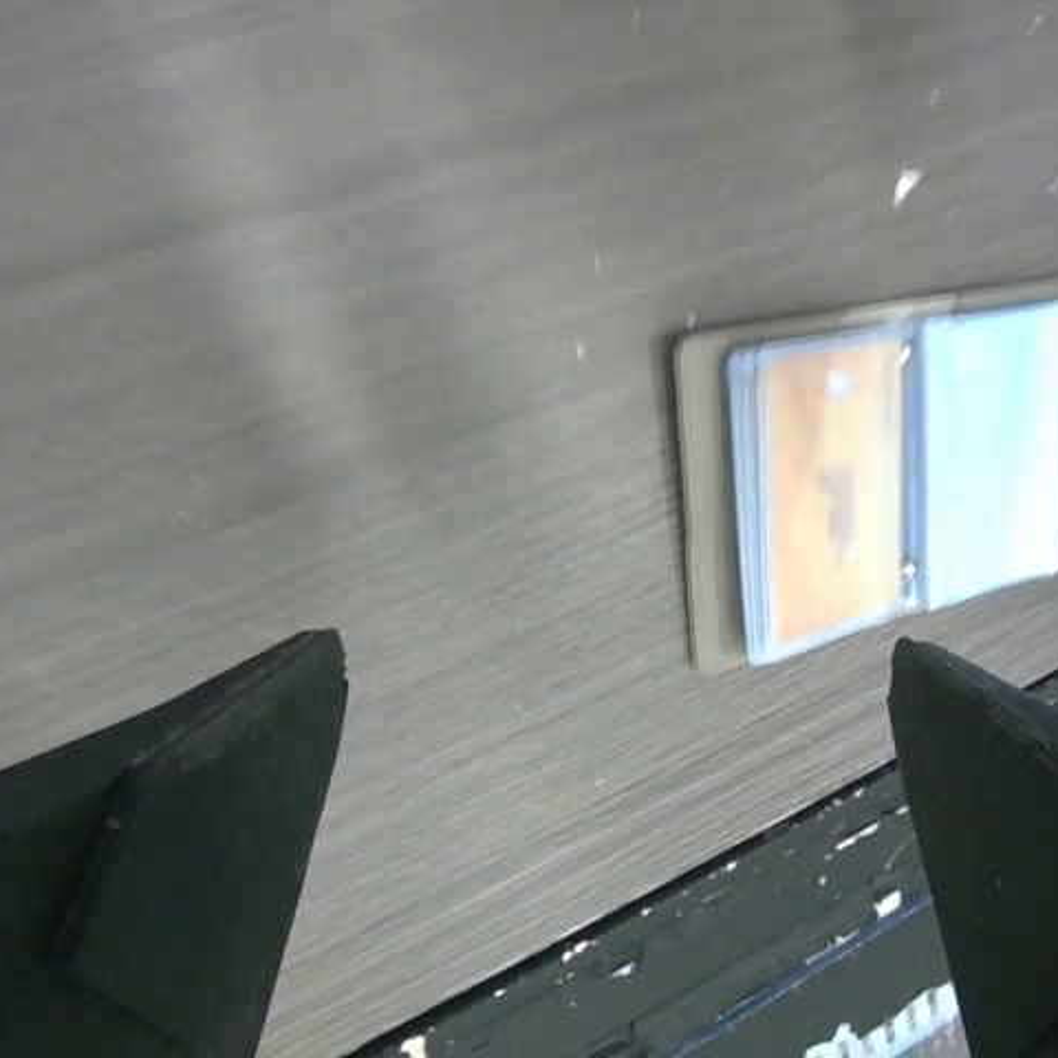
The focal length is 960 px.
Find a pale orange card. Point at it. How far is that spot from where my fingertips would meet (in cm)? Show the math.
Where the fingertips would meet: at (609, 649), depth ≈ 14.9 cm
Pale orange card: at (834, 386), depth ≈ 28.0 cm
Ahead = object depth - fingertip depth = 28.0 - 14.9 = 13.1 cm
Right of the fingertips ≈ 6.3 cm
Down from the fingertips ≈ -6.1 cm
Straight-line distance = √(ahead² + right² + down²) = √(13.1² + 6.3² + (-6.1)²) = 15.8 cm
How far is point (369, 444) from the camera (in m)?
0.242
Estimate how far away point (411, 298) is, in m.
0.237
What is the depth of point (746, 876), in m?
0.327
